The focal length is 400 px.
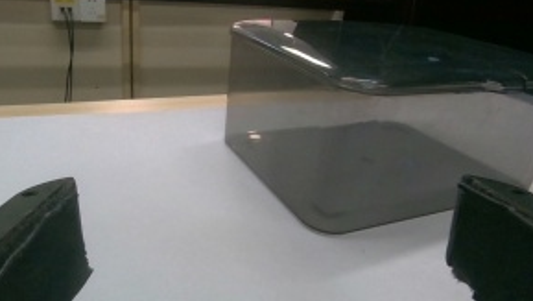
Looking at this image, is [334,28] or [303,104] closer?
[303,104]

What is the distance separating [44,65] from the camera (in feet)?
4.245

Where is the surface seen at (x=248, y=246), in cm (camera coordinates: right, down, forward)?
(-1.2, 5.8, 23.8)

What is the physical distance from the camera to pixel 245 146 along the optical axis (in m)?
0.327

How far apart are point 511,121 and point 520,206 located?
0.244 meters

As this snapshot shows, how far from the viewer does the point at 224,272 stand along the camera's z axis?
21.5 cm

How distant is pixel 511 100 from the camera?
28.0cm

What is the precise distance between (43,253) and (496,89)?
27.3 cm

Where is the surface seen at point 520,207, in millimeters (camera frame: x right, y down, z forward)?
(47, 11, 79)

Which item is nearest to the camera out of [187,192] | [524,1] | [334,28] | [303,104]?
[303,104]

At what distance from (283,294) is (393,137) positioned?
10.9cm

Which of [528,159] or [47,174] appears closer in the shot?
[47,174]

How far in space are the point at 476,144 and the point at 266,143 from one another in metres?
0.142

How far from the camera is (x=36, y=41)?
125.3 cm

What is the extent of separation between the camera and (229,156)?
34.1 cm

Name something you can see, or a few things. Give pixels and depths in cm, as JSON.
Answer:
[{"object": "box", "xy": [388, 121], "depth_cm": 23.2}]

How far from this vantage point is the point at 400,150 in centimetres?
25.0

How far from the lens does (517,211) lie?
79 mm
